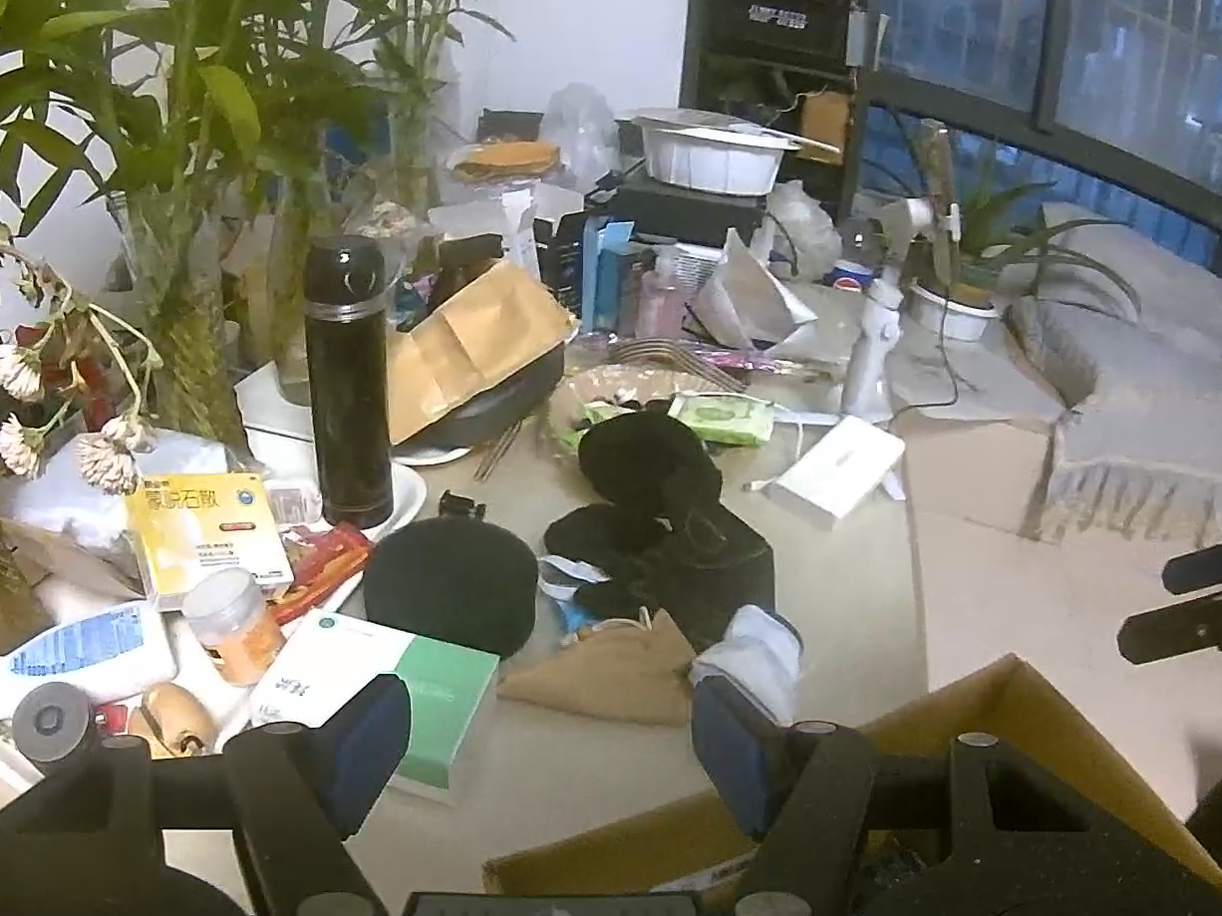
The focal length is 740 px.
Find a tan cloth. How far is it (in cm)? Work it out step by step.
Location: (621, 669)
Endpoints: (594, 716), (600, 624)
Apparent span = √((600 - 594)² + (716 - 624)²) = 92 px
True span ≈ 6.2 cm
Distance = focal length · true span / apparent span = 740 · 6.2 / 92 = 49.9 cm
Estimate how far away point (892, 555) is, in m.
0.643
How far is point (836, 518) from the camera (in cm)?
65.4
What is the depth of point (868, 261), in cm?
130.8
